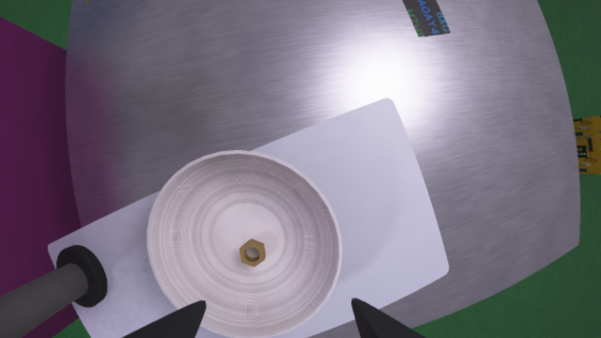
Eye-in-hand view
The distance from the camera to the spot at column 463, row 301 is 31.7 centimeters.
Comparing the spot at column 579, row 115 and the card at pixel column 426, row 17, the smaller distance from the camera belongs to the card at pixel column 426, row 17.
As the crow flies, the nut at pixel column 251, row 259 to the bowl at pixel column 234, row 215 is 5.2 centimeters.
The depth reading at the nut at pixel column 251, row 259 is 29.5 centimeters.
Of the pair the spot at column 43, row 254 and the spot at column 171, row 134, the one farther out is the spot at column 43, row 254.
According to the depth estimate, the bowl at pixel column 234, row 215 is 30.1 centimeters from the camera.
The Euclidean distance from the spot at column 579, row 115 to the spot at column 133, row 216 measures 192.3 centimeters.
